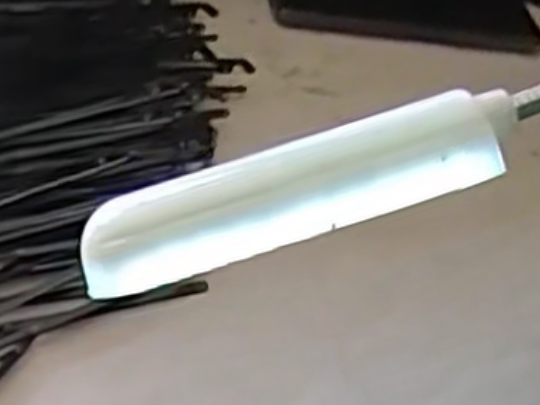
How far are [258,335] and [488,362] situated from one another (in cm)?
10.1

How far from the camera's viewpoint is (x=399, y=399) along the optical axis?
1.419ft

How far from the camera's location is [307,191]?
0.663ft

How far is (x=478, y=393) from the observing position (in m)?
0.448

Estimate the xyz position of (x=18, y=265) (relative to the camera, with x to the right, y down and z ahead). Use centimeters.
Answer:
(-10.3, 2.6, 42.3)

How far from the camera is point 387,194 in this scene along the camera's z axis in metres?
0.204

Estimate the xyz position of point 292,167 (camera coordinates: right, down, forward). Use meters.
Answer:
(0.004, -0.007, 0.201)

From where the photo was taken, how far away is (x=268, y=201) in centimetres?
20.1

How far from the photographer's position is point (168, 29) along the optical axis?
545mm

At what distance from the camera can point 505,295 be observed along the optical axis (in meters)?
0.489

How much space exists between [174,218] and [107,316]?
23.7cm

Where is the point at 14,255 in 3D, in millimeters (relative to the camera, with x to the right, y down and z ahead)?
(-106, 22, 424)

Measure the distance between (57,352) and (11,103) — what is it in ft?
0.424

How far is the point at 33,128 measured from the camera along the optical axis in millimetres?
472

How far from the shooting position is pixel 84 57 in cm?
50.7

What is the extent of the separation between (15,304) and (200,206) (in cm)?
23.5
